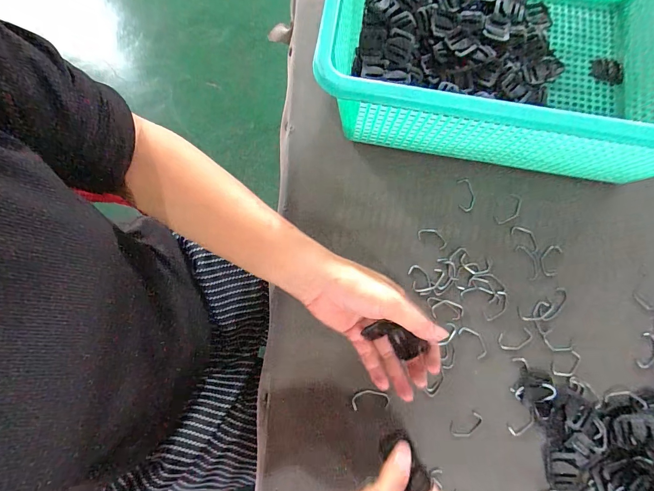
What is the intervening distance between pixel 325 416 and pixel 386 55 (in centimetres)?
39.9

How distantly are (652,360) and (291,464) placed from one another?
1.234 feet

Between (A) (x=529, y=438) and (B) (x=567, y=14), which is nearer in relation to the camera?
(A) (x=529, y=438)

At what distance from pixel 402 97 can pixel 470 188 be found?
0.526 ft

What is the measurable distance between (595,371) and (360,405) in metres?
0.239

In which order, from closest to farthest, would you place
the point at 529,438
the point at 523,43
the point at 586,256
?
1. the point at 529,438
2. the point at 586,256
3. the point at 523,43

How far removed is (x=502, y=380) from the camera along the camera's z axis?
34.3 centimetres

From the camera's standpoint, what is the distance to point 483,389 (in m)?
0.340

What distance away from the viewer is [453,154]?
0.382 m

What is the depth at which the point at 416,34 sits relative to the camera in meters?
0.404

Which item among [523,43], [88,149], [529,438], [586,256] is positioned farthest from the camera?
[523,43]

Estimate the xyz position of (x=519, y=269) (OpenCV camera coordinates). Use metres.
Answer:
(0.204, 0.026, 0.370)

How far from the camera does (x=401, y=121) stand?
1.062ft

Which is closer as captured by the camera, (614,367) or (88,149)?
(88,149)

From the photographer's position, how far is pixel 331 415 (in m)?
0.337

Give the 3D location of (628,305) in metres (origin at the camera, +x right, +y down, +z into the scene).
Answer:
(0.314, 0.063, 0.364)

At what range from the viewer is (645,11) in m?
0.416

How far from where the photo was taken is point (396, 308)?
0.885 ft

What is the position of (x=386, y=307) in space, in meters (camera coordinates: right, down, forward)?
(0.047, 0.049, 0.270)

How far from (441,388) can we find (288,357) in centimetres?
15.6

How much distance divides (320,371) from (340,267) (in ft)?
0.436

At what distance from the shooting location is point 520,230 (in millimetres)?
380

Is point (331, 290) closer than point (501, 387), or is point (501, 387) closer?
point (331, 290)
